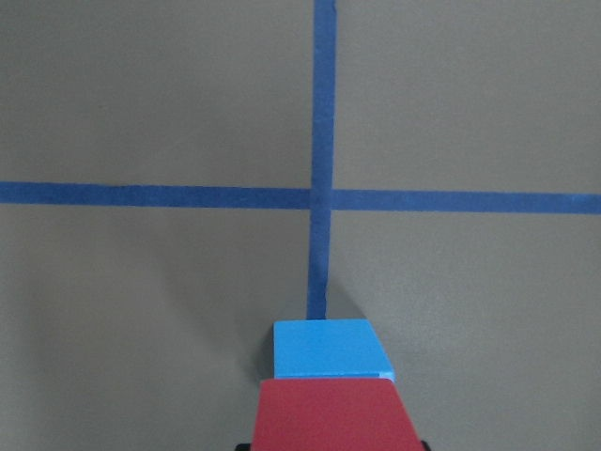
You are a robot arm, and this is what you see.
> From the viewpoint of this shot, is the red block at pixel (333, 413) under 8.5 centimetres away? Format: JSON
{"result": false}
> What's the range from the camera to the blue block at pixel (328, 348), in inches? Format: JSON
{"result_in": 7.6}
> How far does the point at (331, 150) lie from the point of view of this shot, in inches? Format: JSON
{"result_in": 8.0}
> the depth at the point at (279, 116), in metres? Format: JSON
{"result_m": 0.197}
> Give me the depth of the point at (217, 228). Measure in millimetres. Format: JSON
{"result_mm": 207}
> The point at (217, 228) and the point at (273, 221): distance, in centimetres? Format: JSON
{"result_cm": 2.7}
